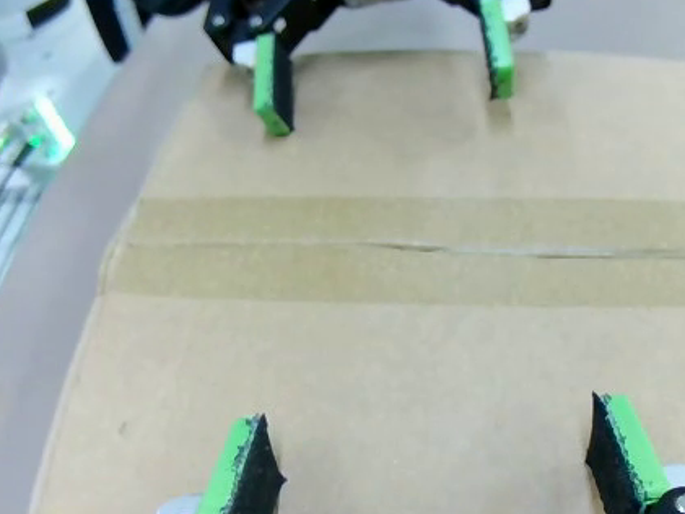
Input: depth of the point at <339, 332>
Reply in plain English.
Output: That's 17.5 cm.
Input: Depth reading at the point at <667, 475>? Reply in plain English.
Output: Approximately 9.8 cm.
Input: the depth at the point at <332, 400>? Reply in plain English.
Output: Looks like 15.9 cm.
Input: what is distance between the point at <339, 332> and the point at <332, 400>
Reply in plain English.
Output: It comes to 2.3 cm.
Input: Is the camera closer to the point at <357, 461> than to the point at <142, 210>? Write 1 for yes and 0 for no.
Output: 1
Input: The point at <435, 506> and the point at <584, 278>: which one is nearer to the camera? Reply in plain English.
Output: The point at <435, 506> is closer.
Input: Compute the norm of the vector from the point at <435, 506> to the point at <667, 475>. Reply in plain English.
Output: Somewhere around 5.7 cm.
